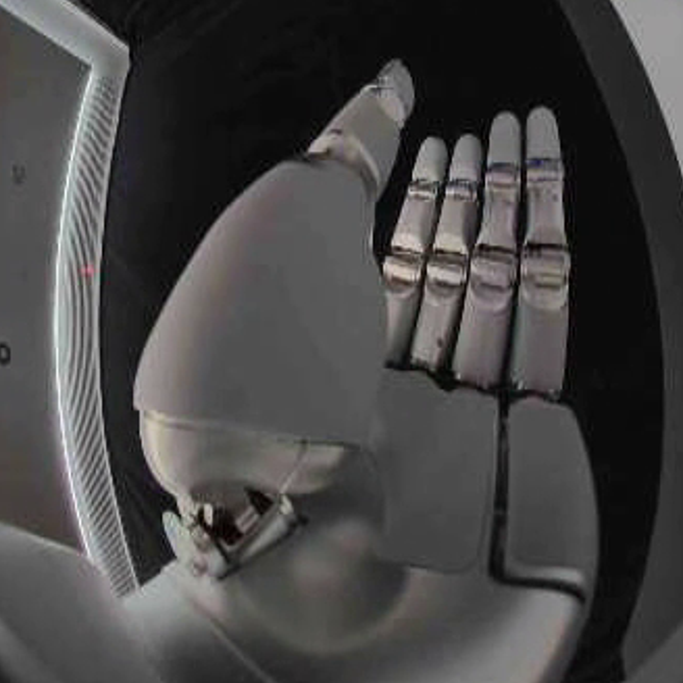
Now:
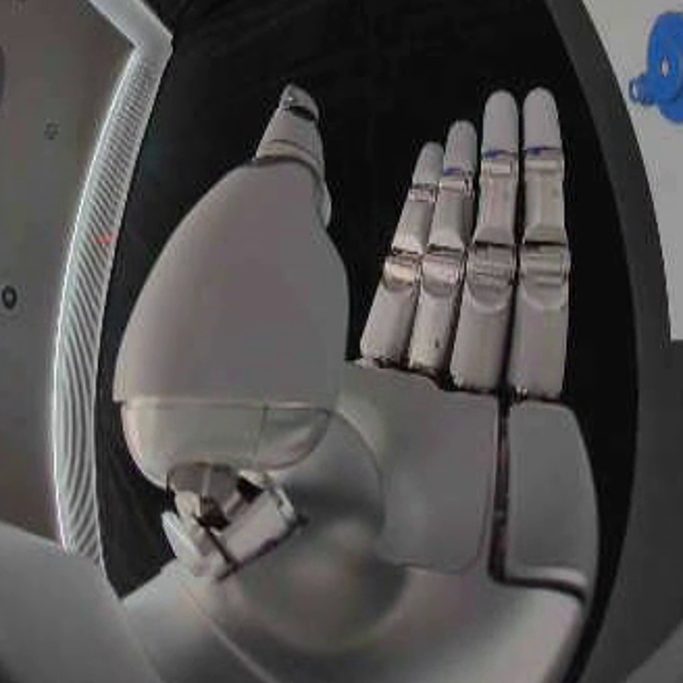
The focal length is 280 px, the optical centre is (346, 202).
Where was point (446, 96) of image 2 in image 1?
[413, 49]
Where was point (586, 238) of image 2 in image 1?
[576, 168]
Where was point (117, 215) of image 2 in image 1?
[97, 242]
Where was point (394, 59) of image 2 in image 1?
[353, 19]
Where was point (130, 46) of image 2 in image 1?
[86, 68]
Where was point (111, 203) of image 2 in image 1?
[89, 231]
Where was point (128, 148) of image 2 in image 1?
[98, 173]
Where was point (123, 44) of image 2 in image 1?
[79, 67]
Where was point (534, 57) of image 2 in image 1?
out of view
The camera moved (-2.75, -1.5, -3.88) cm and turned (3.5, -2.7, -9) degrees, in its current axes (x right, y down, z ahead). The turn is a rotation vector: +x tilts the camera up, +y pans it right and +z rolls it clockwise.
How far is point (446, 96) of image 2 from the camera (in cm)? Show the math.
Same point in image 1: (413, 49)
Lens distortion: too large to triangulate
Depth by eye ≈ 67.5 cm
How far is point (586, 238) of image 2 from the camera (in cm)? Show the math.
Same point in image 1: (576, 168)
Lens distortion: too large to triangulate
Depth by eye ≈ 44.1 cm
